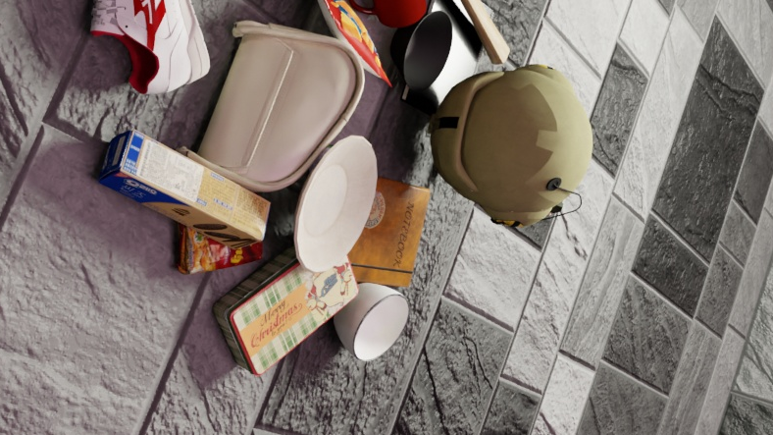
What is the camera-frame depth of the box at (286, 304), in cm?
123.5
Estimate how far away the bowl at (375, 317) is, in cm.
134.4
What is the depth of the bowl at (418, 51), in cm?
134.0
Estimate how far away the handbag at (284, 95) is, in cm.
115.6
